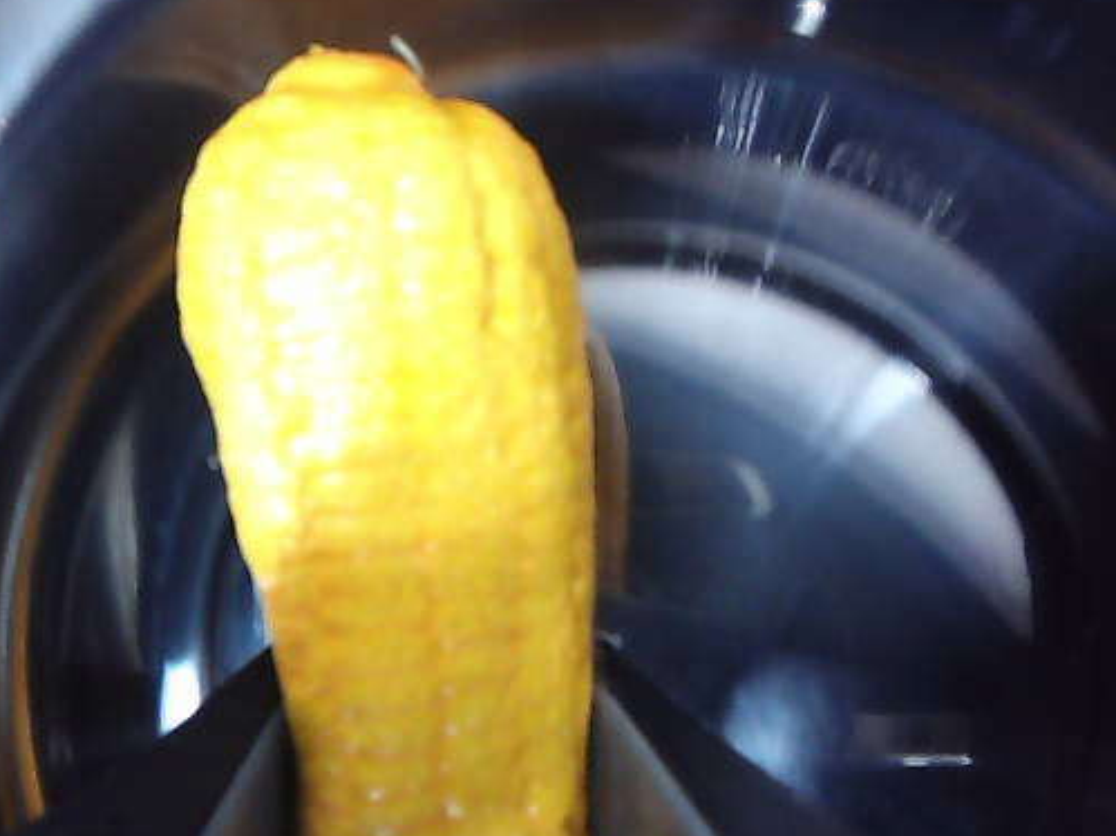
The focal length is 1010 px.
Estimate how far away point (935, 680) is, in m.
0.18
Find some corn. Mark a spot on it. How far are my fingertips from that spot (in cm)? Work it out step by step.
Where the fingertips would meet: at (455, 658), depth ≈ 13.4 cm
Corn: at (394, 535), depth ≈ 9.4 cm
Forward = object depth - fingertip depth = 9.4 - 13.4 = -4.0 cm
Right of the fingertips ≈ -0.6 cm
Down from the fingertips ≈ -1.9 cm
Distance = √(forward² + right² + down²) = √((-4.0)² + (-0.6)² + (-1.9)²) = 4.5 cm
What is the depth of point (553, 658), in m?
0.10
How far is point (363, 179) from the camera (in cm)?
9.0
